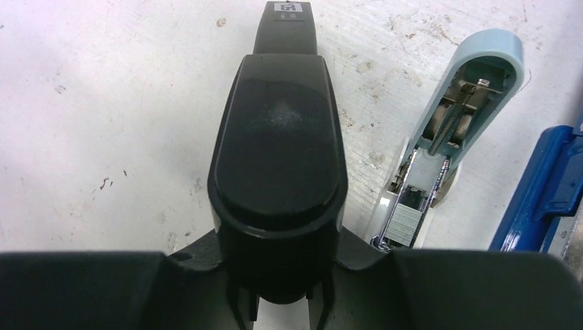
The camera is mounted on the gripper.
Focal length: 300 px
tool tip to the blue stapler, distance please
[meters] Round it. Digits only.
0.12
